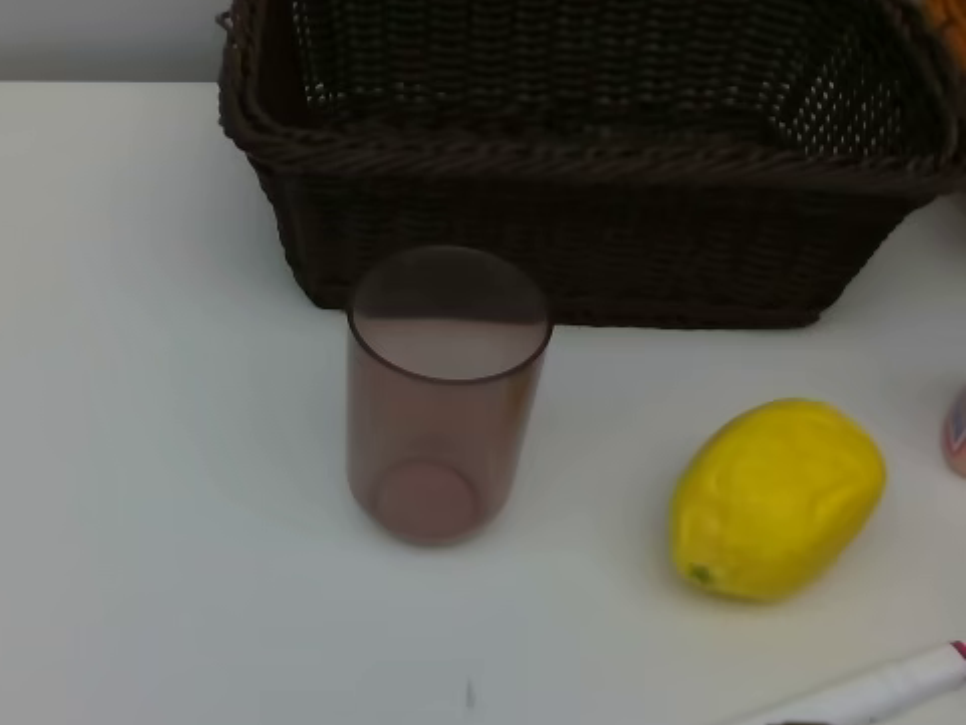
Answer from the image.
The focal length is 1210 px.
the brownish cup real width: 6.2 centimeters
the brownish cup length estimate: 10.9 centimeters
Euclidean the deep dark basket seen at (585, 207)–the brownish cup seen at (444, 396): 13.2 centimeters
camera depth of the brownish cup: 38.2 centimeters
